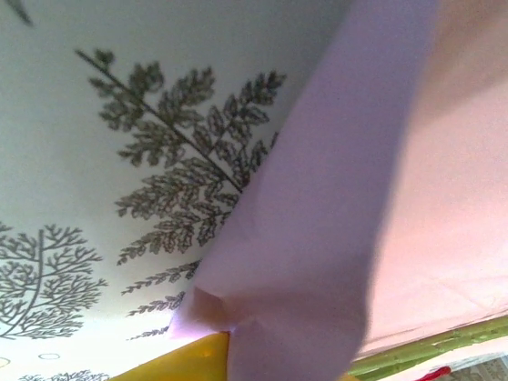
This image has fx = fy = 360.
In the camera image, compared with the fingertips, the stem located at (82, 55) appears higher.
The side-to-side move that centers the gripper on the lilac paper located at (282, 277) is 0.4 in right.
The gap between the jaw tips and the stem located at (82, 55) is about 3.1 in.
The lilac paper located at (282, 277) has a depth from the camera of 2.8 in.
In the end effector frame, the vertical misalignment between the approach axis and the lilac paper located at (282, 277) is 1.2 in up.
